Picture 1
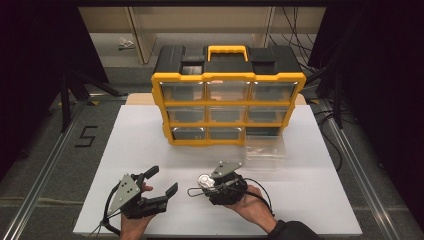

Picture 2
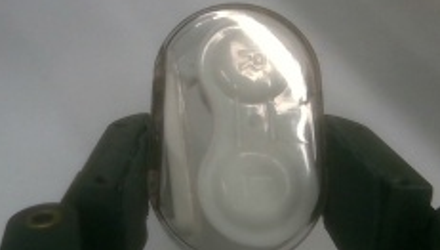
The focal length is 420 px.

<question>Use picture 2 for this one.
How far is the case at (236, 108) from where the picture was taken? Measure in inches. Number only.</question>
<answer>3.1</answer>
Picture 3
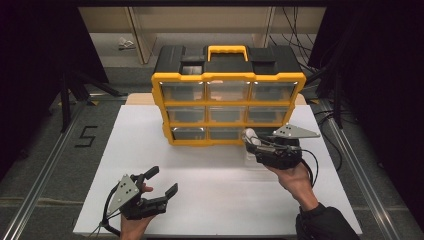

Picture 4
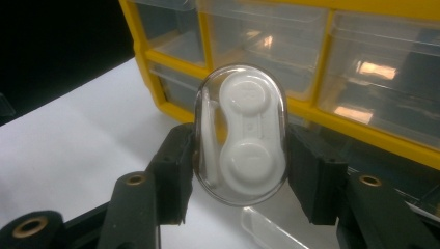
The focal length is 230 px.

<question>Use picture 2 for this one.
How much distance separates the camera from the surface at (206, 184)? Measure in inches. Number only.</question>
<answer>3.0</answer>
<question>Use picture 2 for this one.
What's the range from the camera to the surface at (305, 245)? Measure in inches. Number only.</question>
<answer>6.1</answer>
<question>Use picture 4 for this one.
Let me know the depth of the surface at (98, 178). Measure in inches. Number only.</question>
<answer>12.4</answer>
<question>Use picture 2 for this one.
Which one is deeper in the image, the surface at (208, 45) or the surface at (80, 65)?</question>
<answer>surface at (80, 65)</answer>
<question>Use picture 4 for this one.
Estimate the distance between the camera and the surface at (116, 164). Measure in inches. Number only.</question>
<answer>13.0</answer>
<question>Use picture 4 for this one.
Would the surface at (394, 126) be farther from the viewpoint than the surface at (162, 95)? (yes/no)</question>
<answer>no</answer>
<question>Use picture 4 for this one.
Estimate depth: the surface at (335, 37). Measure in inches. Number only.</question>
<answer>5.8</answer>
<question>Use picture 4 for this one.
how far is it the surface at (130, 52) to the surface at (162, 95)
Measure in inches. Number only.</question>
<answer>10.1</answer>
